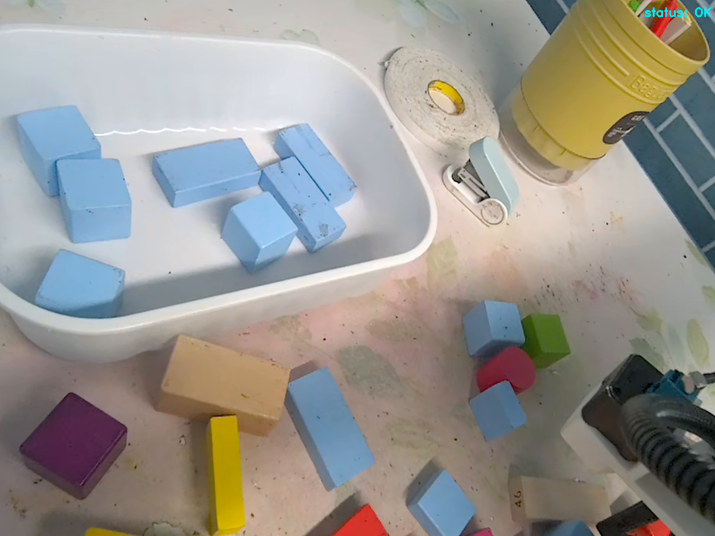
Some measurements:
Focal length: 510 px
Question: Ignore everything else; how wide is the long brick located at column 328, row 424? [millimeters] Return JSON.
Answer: {"result_mm": 31}

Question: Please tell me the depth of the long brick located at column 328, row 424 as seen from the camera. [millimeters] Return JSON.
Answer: {"result_mm": 290}

